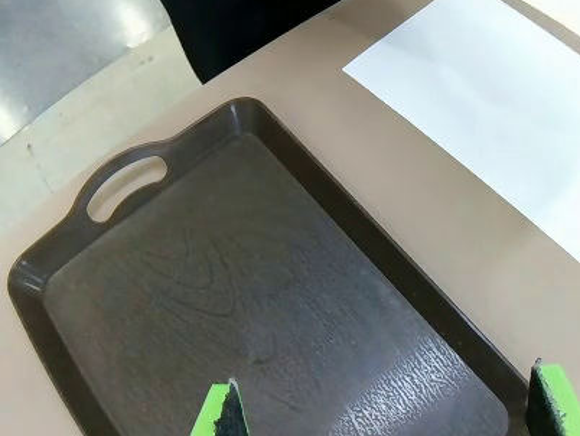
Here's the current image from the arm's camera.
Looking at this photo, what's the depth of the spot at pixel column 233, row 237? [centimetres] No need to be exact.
I'd say 44 cm.

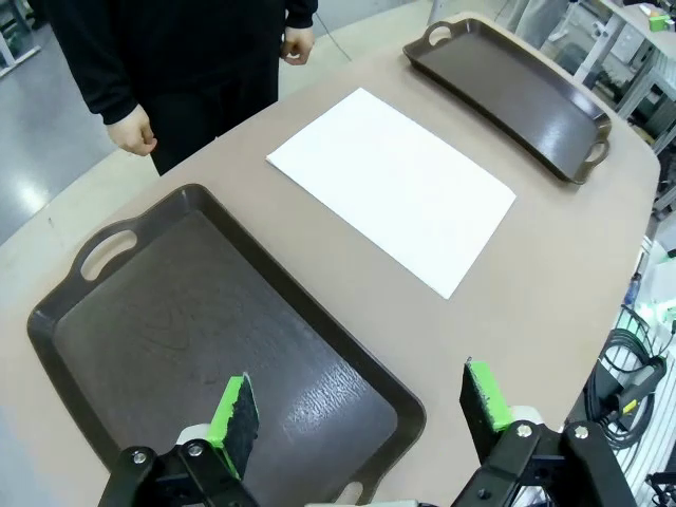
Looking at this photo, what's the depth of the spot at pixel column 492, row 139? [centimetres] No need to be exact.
I'd say 56 cm.

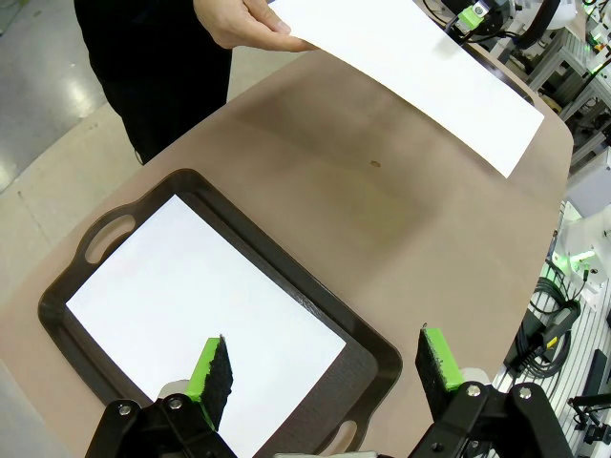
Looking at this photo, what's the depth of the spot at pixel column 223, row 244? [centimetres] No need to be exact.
I'd say 44 cm.

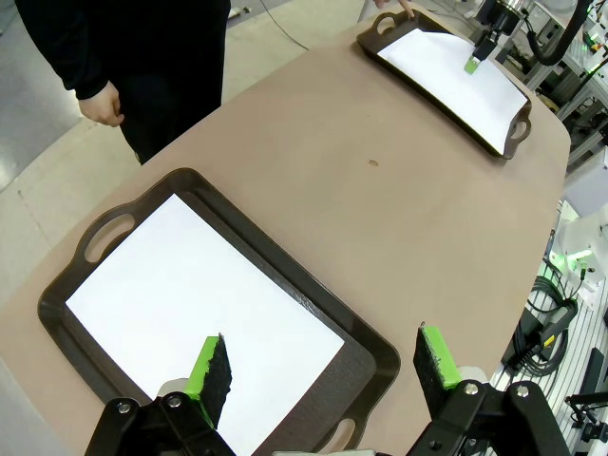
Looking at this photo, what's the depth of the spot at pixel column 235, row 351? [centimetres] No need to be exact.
I'd say 39 cm.

